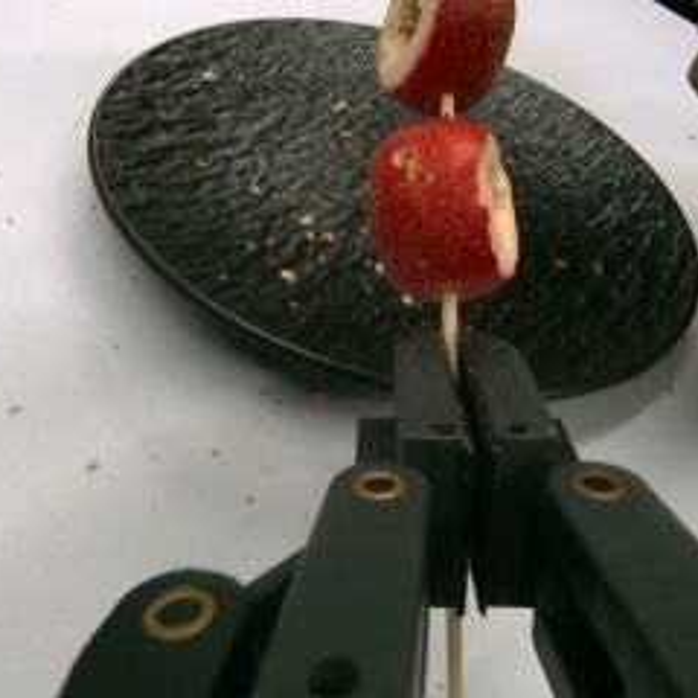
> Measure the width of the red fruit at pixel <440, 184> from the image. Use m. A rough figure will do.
0.02 m
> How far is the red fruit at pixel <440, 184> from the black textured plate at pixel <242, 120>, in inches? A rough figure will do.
6 in
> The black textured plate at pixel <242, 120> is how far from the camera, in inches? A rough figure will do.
9 in
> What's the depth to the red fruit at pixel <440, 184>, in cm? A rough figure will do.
9 cm
